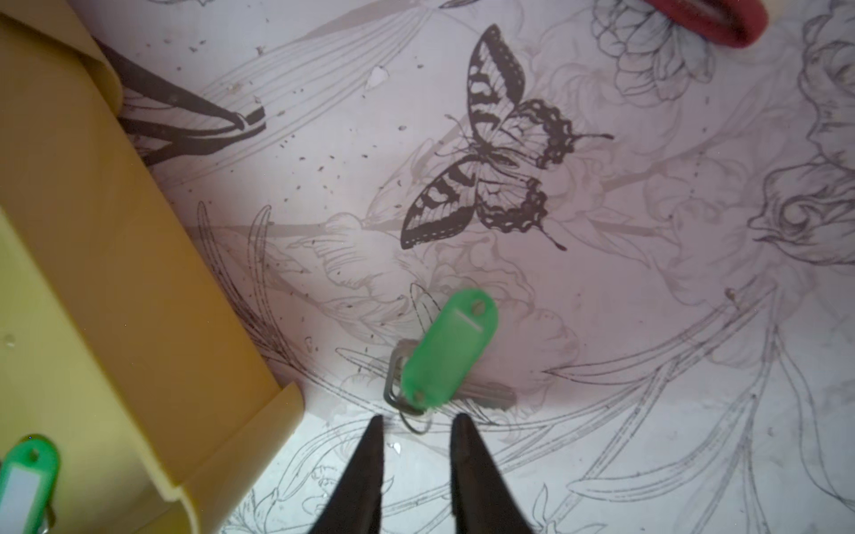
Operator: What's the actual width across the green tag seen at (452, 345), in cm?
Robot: 2 cm
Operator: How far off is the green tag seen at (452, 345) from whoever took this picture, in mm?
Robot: 114 mm
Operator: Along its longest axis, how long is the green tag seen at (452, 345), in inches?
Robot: 2 in
